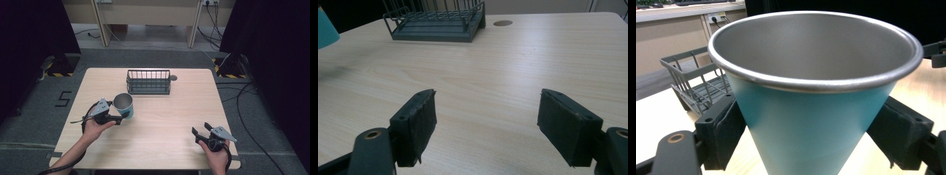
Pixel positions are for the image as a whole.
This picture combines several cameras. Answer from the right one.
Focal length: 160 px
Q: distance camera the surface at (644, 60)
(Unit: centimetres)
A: I'd estimate 119.9 cm.
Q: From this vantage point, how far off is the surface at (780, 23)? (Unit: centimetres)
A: It's about 9.7 cm away.
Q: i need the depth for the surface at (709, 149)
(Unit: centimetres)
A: Maybe 6.8 cm.
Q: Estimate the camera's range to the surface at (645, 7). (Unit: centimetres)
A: I'd say 121.0 cm.
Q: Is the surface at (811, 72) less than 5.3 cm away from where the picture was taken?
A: no
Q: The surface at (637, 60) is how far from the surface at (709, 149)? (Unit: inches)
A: 62.1 in or so.
